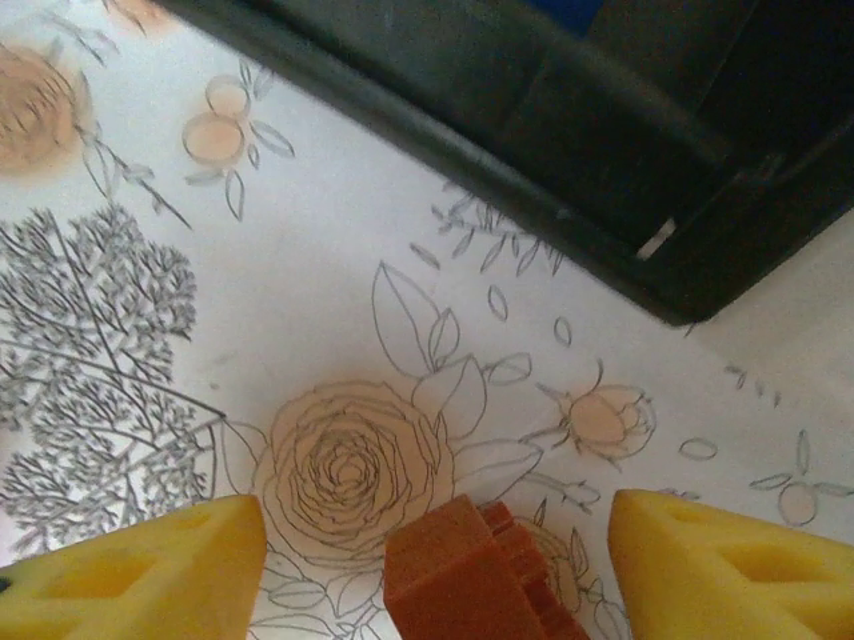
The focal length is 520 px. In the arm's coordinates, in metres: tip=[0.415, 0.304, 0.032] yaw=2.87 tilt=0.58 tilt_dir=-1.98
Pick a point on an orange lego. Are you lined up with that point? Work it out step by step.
Orange lego: pixel (467, 572)
Spot straight below the gripper: (437, 518)
Offset right in the picture ≈ 0.003 m
Offset up in the picture ≈ -0.004 m
Picture right, in the arm's axes = (cos(yaw), sin(yaw)) = (cos(2.87), sin(2.87)) = (-0.963, 0.268)
Picture up, in the arm's axes = (-sin(yaw), cos(yaw)) = (-0.268, -0.963)
Move = offset right * picture right + offset up * picture up = 0.003 * (-0.963, 0.268) + (-0.004) * (-0.268, -0.963) = (-0.002, 0.005) m
Goal = tip + move = (0.415, 0.304) + (-0.002, 0.005) = (0.413, 0.309) m
Length of the move = sqrt((-0.002)^2 + 0.005^2) = 0.005 m
Lined up (within 0.02 m)? 0.005 < 0.02, so yes
